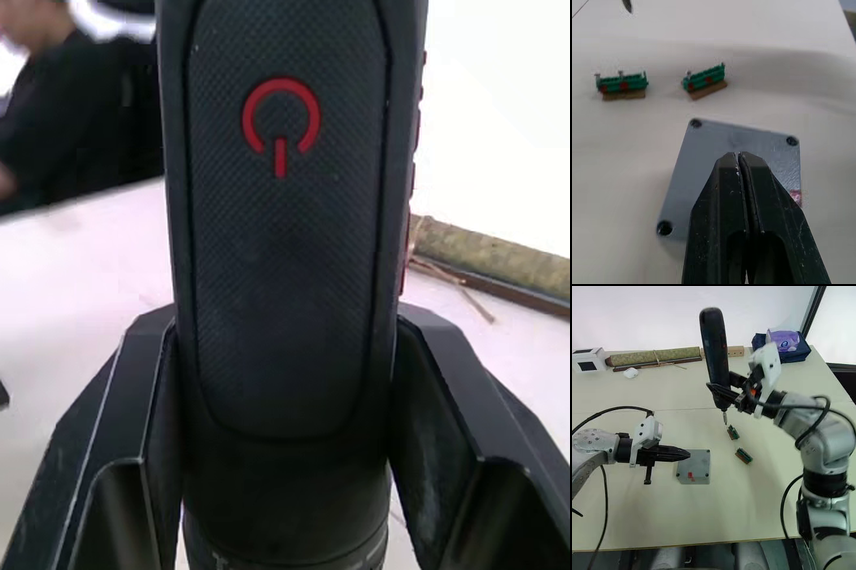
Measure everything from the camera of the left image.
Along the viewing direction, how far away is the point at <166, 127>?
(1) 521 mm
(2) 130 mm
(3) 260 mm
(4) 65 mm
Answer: 4
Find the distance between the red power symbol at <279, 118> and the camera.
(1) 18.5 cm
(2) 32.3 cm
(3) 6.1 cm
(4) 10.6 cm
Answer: 3
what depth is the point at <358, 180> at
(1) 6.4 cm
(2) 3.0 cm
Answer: 1
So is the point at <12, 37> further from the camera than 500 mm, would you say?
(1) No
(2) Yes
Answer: 2
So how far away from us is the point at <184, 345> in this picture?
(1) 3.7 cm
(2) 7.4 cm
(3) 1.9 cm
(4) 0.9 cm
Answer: 2
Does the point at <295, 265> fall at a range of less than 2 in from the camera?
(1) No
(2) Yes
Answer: 1
